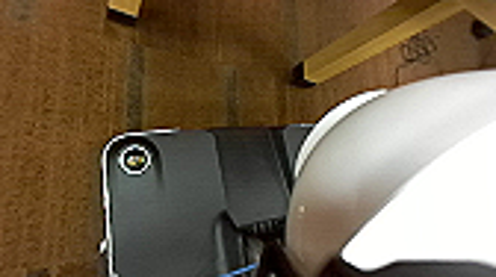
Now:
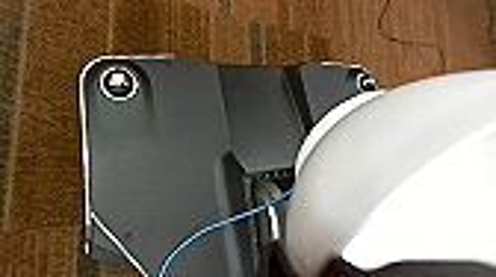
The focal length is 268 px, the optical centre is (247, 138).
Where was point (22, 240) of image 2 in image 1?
out of view
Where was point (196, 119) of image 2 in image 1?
[198, 184]
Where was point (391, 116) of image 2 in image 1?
hidden
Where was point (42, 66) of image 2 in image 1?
[53, 123]
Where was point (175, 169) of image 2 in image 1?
[181, 230]
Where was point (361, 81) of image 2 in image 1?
hidden
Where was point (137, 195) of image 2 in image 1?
[150, 255]
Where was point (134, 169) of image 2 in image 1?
[147, 232]
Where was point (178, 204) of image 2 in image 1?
[184, 261]
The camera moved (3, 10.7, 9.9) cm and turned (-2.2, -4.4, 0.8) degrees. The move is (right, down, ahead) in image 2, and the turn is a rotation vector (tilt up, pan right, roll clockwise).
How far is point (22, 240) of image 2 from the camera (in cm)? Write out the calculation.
Match in image 1: out of view, so can't triangulate
Estimated depth ≈ 55.8 cm
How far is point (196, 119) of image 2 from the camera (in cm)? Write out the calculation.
Match in image 1: (198, 184)
Lens distortion: small
With the camera's turn undone = (198, 184) rotated by (2.2, 4.4, -0.8) degrees = (220, 174)
Parallax in y = 174 - 119 = 55 px
Pixels from centre = 174 - 138 = 36 px
Depth = (focal length × move down - pixels from centre × move ahead) / parallax = (268 × 10.7 - 36 × 9.9) / 55 = (2867.6 - 356.4) / 55 = 2511.2 / 55 = 45.7 cm
